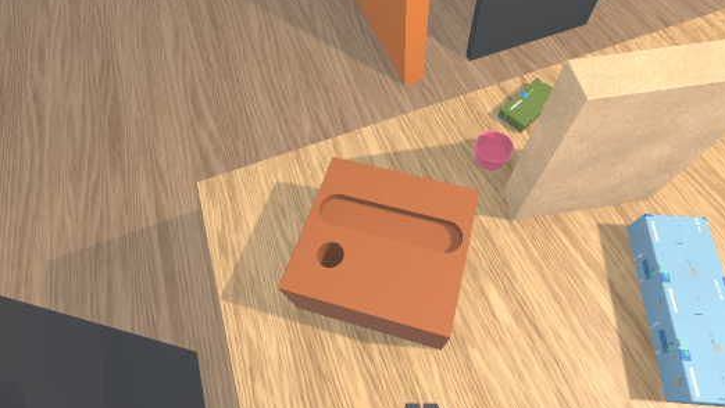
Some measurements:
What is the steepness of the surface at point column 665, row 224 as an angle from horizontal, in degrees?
approximately 0 deg
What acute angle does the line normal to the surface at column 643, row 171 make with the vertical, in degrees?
approximately 90 deg
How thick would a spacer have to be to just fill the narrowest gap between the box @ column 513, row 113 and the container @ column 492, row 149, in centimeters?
approximately 3.4 centimetres
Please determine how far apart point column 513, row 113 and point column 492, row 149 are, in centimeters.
approximately 5.9 centimetres
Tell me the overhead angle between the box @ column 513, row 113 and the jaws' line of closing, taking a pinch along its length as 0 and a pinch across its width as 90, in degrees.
approximately 43 deg
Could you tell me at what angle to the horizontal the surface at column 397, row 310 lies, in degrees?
approximately 0 deg
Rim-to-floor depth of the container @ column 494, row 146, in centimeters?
approximately 1.9 centimetres
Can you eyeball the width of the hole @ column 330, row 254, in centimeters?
approximately 2.5 centimetres
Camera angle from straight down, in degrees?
approximately 27 deg
